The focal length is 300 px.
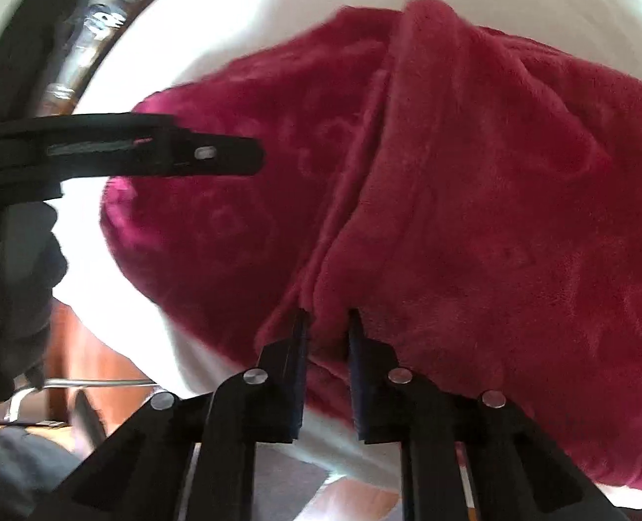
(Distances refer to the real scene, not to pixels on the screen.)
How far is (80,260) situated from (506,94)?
0.56 meters

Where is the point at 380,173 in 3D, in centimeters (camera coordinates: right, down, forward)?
(2.8, -4.1, 13.9)

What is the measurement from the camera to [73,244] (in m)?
0.41

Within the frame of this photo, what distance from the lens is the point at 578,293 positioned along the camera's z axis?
119 millimetres

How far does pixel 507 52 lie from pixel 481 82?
0.113 ft

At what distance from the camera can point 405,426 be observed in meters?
0.07

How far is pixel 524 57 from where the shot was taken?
134mm

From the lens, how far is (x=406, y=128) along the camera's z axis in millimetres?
138

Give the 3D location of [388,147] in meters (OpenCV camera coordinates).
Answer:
(0.033, -0.055, 0.139)

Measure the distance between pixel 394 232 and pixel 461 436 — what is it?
0.317 feet

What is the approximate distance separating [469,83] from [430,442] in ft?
0.57

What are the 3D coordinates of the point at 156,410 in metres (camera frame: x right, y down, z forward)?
(-0.047, 0.043, 0.070)

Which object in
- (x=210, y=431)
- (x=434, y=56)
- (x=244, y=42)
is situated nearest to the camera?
(x=210, y=431)

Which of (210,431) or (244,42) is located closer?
(210,431)

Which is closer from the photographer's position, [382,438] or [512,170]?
[382,438]

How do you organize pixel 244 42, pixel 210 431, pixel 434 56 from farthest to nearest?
pixel 244 42, pixel 434 56, pixel 210 431

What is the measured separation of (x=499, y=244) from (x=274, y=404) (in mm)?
130

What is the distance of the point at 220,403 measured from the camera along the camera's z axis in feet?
0.24

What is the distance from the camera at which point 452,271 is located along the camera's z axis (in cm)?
14.5

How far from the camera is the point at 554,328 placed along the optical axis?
0.401 feet

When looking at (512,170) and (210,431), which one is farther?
(512,170)

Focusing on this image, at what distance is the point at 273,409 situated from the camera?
78mm

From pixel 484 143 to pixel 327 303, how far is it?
4.73 inches
